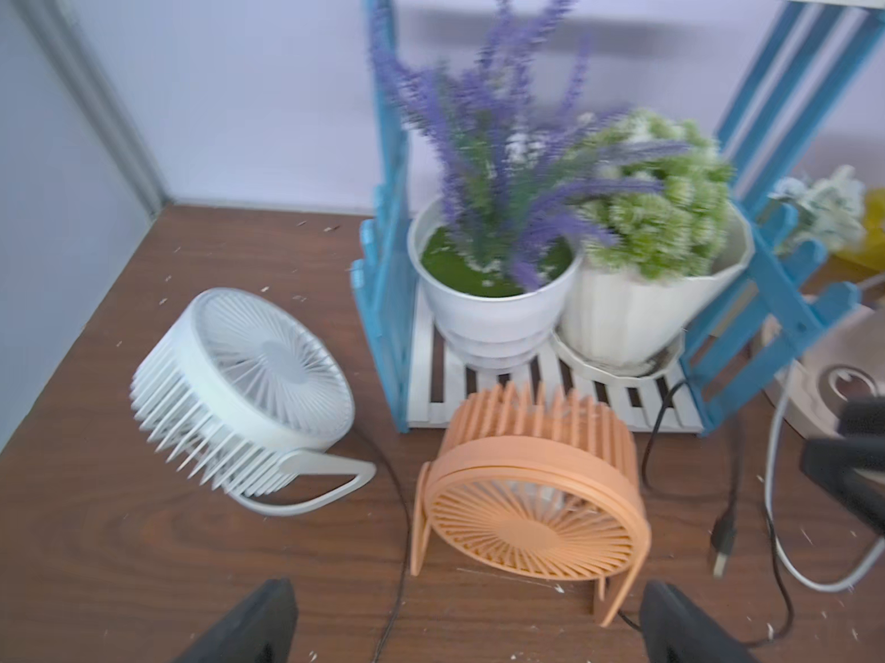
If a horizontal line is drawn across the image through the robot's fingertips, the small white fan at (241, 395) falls above it.
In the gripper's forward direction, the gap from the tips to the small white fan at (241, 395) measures 13.2 cm.
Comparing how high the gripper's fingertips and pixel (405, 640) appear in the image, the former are higher.
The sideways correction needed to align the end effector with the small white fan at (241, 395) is 13.2 cm left.
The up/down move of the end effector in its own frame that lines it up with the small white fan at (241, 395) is 3.4 cm down.
